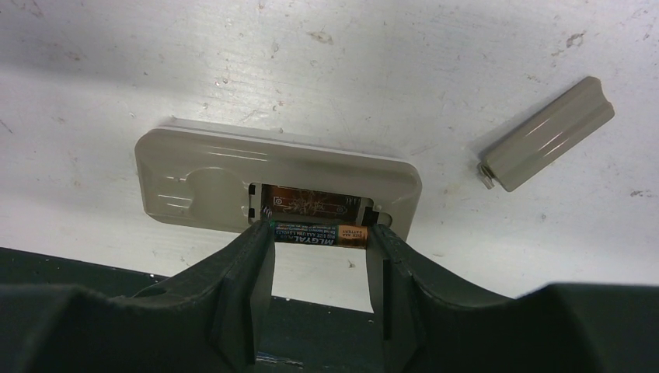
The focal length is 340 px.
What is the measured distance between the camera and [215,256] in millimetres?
100

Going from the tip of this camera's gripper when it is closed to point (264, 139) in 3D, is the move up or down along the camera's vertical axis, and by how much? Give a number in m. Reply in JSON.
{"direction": "up", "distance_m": 0.041}

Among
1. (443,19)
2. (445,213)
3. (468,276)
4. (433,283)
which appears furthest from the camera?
(468,276)

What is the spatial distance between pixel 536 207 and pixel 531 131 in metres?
0.05

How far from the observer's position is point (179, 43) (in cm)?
14.3

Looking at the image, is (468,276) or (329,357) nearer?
(468,276)

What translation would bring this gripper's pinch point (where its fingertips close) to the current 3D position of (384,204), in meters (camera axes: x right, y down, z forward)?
(0.029, -0.010, 0.003)

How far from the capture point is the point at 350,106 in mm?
153

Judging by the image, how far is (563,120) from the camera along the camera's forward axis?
0.481 ft

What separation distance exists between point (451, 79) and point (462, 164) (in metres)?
0.04

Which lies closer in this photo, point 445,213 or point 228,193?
point 228,193

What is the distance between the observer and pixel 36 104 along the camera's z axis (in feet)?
0.52

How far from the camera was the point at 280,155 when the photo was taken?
5.87 inches

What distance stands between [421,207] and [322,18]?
104 mm

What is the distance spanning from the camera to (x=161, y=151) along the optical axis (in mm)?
147

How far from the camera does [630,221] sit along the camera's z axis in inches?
6.95

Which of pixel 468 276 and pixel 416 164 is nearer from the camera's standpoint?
pixel 416 164

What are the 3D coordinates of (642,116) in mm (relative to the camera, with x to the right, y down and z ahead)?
(141, -31, 149)

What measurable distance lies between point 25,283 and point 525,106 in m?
0.31

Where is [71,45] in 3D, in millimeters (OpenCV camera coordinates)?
(-111, -61, 145)

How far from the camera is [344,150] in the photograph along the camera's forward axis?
0.537 feet

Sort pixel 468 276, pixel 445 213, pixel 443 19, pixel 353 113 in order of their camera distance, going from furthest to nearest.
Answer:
1. pixel 468 276
2. pixel 445 213
3. pixel 353 113
4. pixel 443 19

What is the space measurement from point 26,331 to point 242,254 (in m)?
0.07

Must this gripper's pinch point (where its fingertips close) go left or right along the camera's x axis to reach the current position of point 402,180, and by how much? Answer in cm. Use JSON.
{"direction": "right", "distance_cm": 3.6}

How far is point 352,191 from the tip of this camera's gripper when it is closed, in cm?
2.1

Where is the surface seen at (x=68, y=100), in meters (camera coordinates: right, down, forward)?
(-0.122, -0.040, 0.157)

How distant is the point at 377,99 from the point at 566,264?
14.9cm
